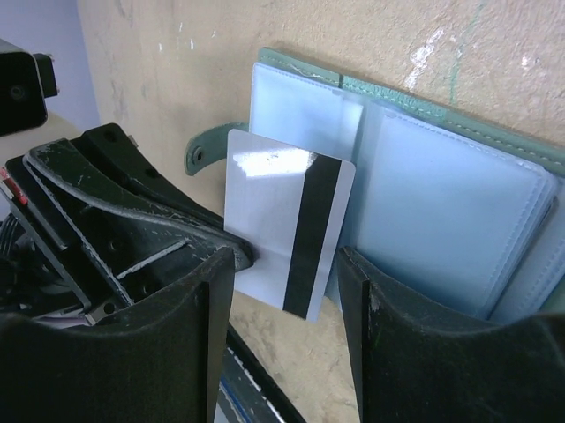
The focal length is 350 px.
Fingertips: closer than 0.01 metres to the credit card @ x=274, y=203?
Nope.

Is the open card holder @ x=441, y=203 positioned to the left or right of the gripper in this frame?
Right.

